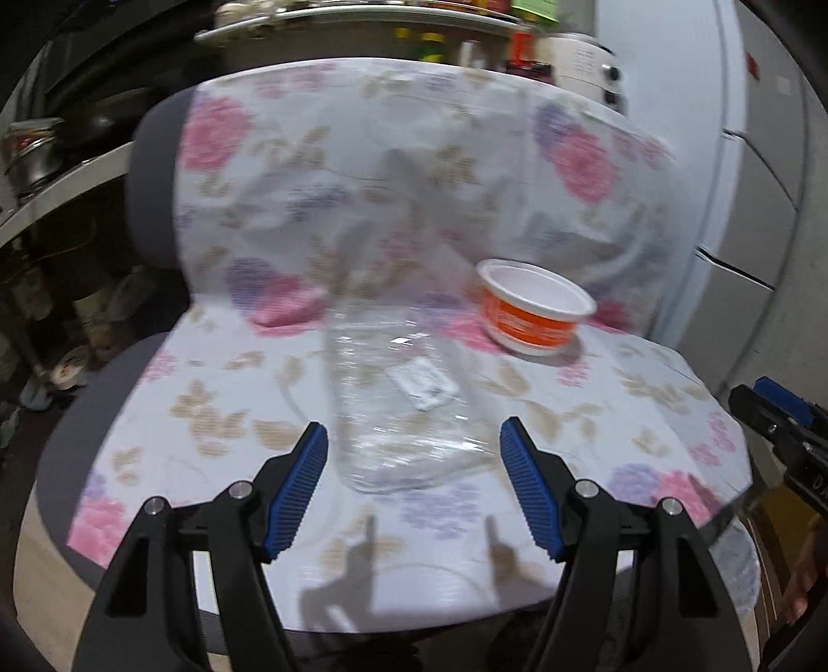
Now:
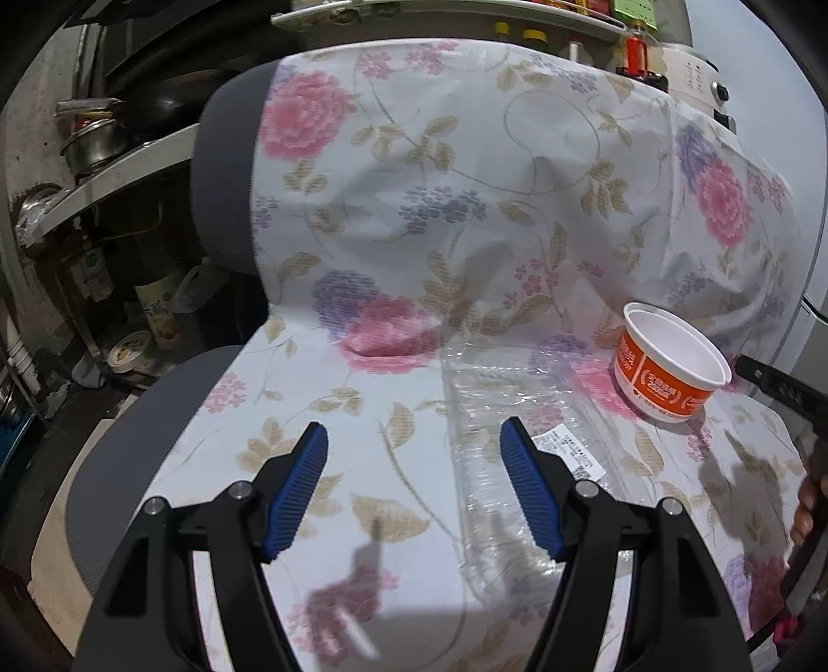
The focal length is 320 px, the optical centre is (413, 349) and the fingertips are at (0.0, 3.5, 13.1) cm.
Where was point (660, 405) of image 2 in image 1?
[523, 339]
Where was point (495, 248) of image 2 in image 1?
[362, 226]
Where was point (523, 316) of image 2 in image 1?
[393, 279]
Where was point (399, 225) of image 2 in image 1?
[286, 216]
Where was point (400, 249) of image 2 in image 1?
[288, 236]
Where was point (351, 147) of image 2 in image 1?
[249, 158]
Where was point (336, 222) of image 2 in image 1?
[240, 219]
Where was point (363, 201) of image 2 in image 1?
[258, 200]
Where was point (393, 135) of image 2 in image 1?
[280, 145]
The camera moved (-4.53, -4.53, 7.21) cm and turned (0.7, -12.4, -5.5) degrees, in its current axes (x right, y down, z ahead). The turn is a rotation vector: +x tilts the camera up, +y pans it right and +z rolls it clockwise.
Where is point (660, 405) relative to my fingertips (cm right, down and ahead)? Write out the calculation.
In image 1: (523, 339)
Lens distortion: too large to triangulate
Estimated depth ≈ 22.8 cm
Right of the camera ≈ 22.9 cm
Down from the camera ≈ 5.2 cm
From the fingertips = (right, down, depth) - fingertips = (22.9, 5.2, 22.8) - (0.0, 3.5, 13.1) = (22.9, 1.7, 9.7) cm
Would closing now pinch that exact spot? no
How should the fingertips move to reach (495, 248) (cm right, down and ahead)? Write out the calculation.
In image 1: (362, 226)
Lens distortion: too large to triangulate
Estimated depth ≈ 27.4 cm
Right of the camera ≈ 7.4 cm
Down from the camera ≈ -9.1 cm
From the fingertips = (right, down, depth) - fingertips = (7.4, -9.1, 27.4) - (0.0, 3.5, 13.1) = (7.4, -12.6, 14.3) cm
Would closing now pinch that exact spot? no
